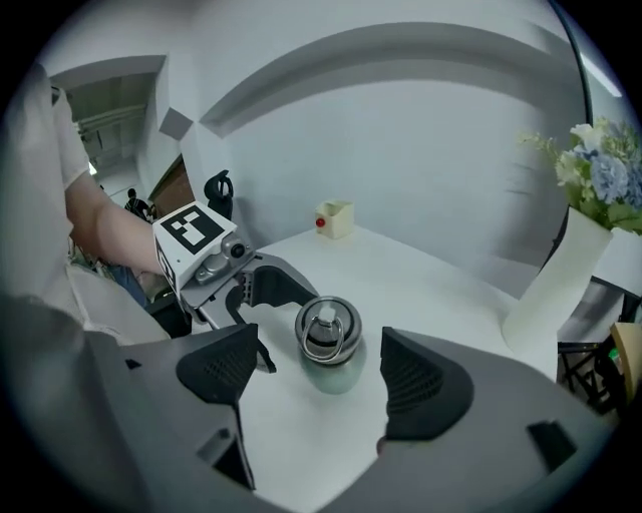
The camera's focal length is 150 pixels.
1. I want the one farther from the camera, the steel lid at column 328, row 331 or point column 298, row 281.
Point column 298, row 281.
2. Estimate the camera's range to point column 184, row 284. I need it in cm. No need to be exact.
12cm.
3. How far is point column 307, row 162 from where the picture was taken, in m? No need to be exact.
0.68m.
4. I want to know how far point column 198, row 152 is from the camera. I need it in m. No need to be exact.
0.76m.
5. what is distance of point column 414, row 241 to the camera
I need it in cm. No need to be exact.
65cm.
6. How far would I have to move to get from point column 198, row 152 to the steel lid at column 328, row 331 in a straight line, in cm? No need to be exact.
133cm.
